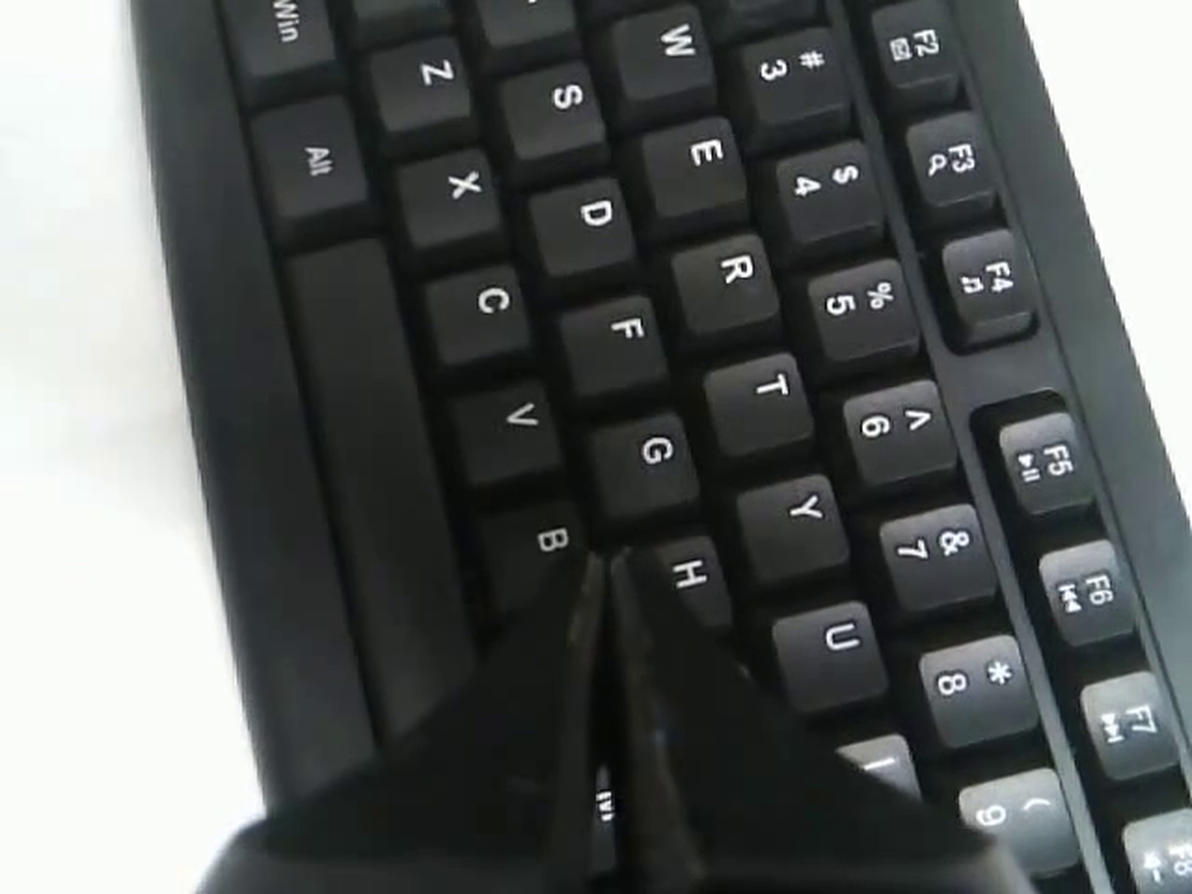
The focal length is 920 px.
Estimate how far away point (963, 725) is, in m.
0.130
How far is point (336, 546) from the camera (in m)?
0.140
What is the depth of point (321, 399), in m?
0.141
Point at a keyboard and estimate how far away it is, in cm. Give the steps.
Location: (727, 287)
Edge pixels: (198, 447), (1161, 447)
Span in pixels = 1161 − 198 = 963 px
Actual span ≈ 14.7 cm
Depth = focal length × actual span / span in pixels = 920 × 14.7 / 963 = 14.0 cm
